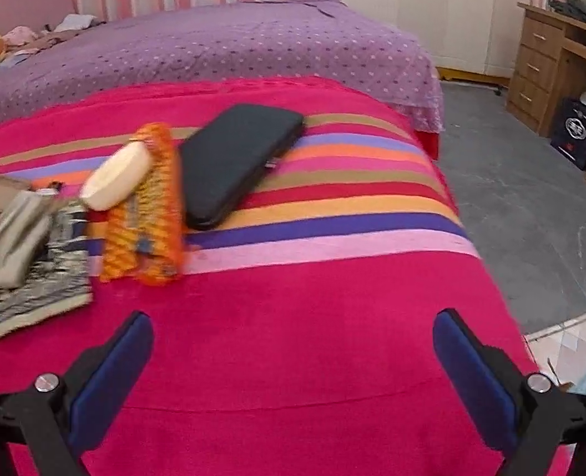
Judging from the image, how far is the spot at 102,232 from the spot at 10,87? Use millimetres. around 1133 mm
Find a purple dotted bed and give the pixel. Answer NOT_FOUND if you can't see it. 207,52
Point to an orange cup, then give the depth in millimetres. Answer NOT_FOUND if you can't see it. NOT_FOUND
Depth to the wooden desk, please. Use millimetres. Answer NOT_FOUND if you can't see it. around 1237 mm
